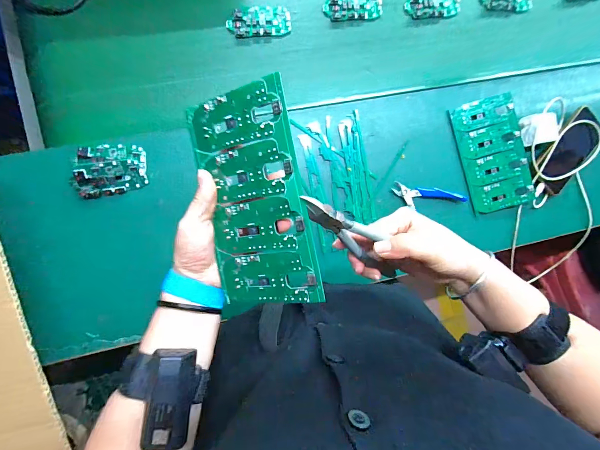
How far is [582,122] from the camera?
502mm

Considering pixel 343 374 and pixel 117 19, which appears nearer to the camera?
pixel 343 374

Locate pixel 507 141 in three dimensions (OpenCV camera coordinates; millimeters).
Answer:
(351, -142, 505)

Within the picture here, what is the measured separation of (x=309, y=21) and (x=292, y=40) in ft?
0.14

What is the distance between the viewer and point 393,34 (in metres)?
0.50

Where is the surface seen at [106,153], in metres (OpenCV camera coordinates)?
(-0.274, -0.103, 0.451)

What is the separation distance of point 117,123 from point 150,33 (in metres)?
0.15

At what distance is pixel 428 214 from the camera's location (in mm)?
512

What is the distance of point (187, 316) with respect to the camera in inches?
11.84

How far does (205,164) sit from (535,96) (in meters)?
0.58

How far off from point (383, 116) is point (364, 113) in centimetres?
3.5

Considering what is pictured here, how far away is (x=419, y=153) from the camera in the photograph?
0.51 meters

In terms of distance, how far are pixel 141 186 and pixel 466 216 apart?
519 mm

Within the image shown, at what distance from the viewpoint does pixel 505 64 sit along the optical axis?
1.722 feet

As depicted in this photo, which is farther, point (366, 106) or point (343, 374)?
point (366, 106)

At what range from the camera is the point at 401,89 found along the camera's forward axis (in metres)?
0.52

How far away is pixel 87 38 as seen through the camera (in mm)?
459

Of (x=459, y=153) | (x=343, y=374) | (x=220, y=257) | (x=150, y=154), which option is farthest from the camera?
(x=459, y=153)

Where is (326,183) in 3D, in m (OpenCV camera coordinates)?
(0.043, -0.067, 0.497)

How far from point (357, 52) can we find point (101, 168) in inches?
16.83

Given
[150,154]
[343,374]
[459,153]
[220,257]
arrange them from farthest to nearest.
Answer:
[459,153]
[150,154]
[220,257]
[343,374]

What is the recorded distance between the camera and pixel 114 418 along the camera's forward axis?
266 mm

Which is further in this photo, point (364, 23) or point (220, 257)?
point (364, 23)
